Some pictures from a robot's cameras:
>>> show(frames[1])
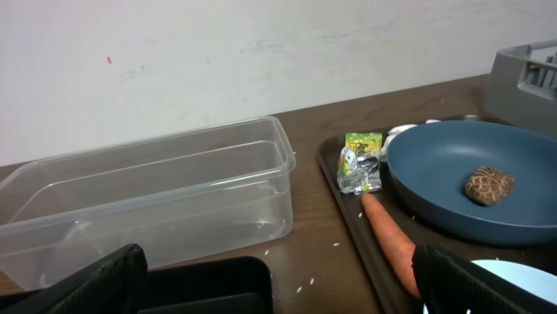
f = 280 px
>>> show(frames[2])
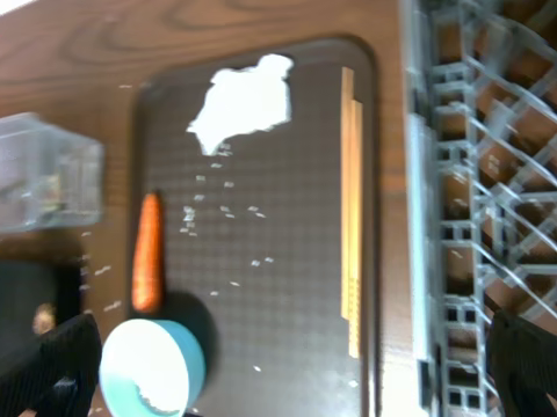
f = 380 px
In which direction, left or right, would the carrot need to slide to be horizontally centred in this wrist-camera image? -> right
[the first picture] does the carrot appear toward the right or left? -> right
